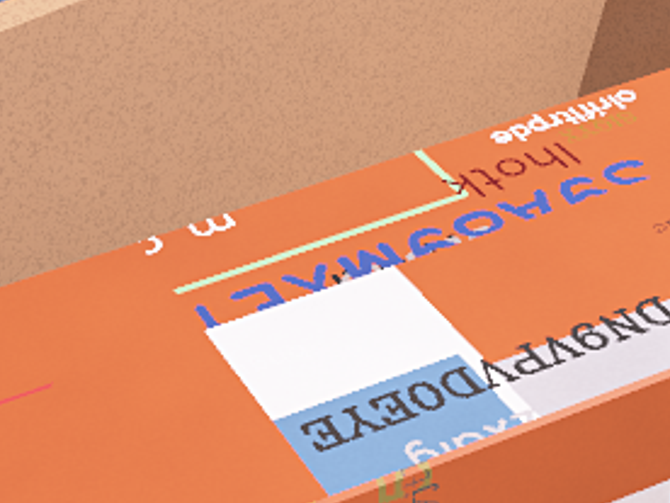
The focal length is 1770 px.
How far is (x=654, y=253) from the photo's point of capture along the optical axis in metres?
0.280

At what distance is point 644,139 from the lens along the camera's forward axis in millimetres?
305

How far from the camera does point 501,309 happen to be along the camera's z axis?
27.0 centimetres

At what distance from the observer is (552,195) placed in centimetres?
29.3

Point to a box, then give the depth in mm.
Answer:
(513, 407), 253 mm

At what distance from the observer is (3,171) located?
1.184 feet
